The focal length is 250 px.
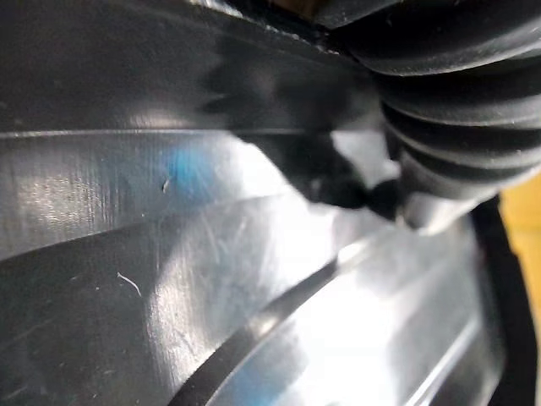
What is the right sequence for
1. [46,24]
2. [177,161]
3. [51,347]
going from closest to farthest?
[46,24]
[51,347]
[177,161]

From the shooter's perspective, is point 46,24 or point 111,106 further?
point 111,106

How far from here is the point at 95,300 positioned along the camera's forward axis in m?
0.073

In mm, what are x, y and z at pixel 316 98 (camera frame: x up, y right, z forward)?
(46, 16, 104)

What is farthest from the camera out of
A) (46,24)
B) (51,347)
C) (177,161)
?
(177,161)

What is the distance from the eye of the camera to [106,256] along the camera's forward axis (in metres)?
0.079

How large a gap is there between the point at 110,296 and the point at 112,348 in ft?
0.048

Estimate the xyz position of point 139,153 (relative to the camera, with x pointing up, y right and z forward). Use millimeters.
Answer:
(20, -49, 90)

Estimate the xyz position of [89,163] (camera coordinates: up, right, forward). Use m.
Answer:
(0.015, -0.060, 0.081)

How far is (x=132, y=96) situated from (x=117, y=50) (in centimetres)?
1.5

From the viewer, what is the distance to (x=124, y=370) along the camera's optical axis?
0.259ft

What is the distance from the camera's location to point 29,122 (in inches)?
2.61

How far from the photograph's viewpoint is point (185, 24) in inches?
2.45

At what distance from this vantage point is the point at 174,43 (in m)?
0.064

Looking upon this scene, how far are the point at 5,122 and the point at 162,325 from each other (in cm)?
6.9

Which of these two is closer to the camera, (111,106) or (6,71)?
(6,71)

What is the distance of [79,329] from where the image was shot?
0.223 ft

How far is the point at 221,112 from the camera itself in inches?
3.79

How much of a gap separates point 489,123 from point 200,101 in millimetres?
88

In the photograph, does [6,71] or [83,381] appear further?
[83,381]

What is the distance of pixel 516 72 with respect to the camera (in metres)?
0.070

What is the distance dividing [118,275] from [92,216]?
20 mm

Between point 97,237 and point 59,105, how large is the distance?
38mm
